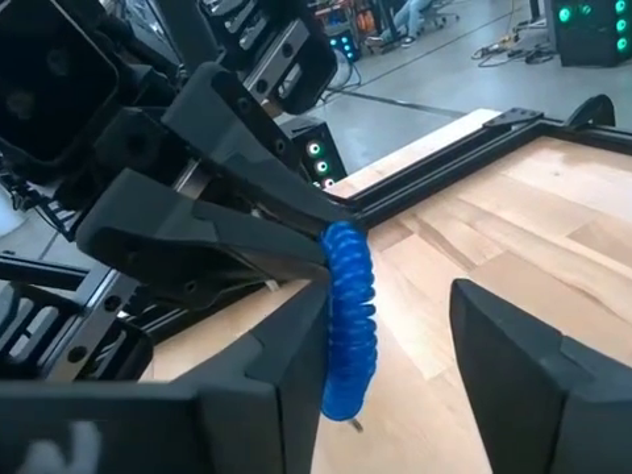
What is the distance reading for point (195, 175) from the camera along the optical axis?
0.461 ft

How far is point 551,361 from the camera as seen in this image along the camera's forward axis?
0.063 meters

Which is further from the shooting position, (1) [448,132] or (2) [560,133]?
(1) [448,132]

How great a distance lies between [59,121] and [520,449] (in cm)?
15.2

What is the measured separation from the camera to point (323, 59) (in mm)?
197

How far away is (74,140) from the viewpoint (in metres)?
0.140

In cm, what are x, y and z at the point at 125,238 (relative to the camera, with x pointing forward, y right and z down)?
(13.8, -5.9, 0.1)

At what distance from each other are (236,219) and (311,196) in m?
0.026

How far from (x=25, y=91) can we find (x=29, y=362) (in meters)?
0.086

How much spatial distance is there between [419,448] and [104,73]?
0.267 m

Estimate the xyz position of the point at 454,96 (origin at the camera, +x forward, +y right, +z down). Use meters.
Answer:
(3.160, 1.061, -1.070)

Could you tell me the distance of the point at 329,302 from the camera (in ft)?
0.351

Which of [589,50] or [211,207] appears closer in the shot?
[211,207]

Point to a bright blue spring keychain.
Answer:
(348,316)

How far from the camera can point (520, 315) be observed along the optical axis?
0.265 feet

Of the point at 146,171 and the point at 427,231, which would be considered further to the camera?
the point at 427,231

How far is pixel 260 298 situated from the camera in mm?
505

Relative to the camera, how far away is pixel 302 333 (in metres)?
0.076
